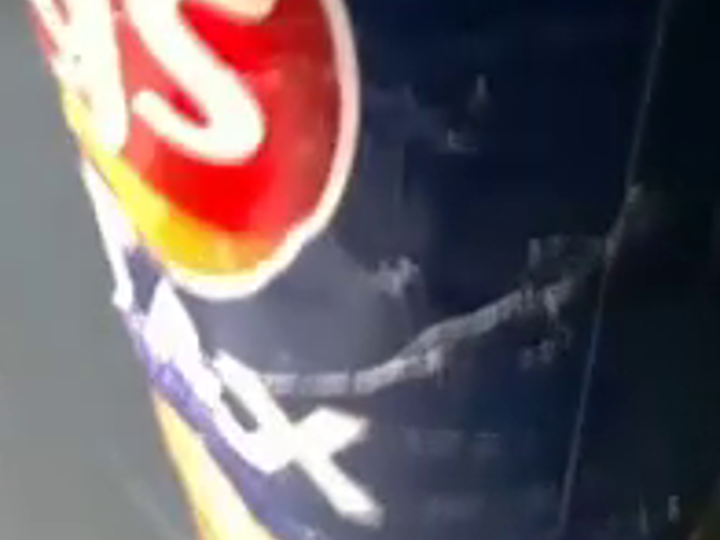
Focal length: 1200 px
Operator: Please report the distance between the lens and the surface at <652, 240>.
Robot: 78 millimetres
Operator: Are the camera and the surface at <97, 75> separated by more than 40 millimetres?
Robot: yep
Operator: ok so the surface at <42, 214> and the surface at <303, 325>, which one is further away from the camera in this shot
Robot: the surface at <42, 214>
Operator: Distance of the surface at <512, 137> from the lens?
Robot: 69 millimetres
